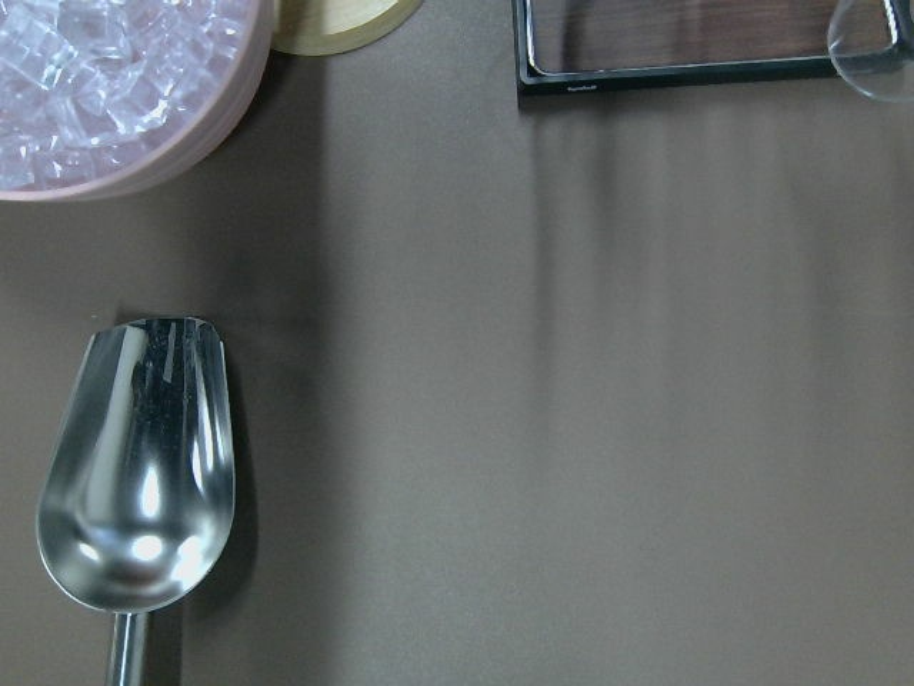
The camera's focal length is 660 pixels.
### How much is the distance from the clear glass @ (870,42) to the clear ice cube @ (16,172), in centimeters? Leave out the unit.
42.6

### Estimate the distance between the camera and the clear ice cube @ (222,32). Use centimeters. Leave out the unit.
29.0

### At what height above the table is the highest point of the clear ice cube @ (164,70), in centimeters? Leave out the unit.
7.1

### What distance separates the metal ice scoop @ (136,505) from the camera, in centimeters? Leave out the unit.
32.9

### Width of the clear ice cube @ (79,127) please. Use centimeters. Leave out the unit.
2.7

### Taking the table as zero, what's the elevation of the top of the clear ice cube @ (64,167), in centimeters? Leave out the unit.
8.0

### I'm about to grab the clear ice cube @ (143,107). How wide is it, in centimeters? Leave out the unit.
2.5

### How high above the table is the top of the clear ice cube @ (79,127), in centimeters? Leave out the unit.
7.2

